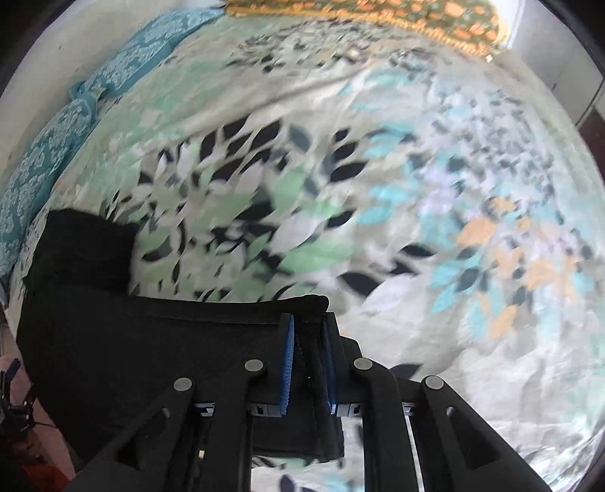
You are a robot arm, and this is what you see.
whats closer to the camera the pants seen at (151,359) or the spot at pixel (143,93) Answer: It looks like the pants seen at (151,359) is nearer.
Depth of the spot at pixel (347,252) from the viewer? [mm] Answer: 198 mm.
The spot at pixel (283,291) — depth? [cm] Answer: 19.5 cm.
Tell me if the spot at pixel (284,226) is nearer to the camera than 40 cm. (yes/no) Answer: Yes.
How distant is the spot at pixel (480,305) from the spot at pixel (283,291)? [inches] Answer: roughly 7.2 in
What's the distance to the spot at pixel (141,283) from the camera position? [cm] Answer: Roughly 21.7 cm from the viewpoint.
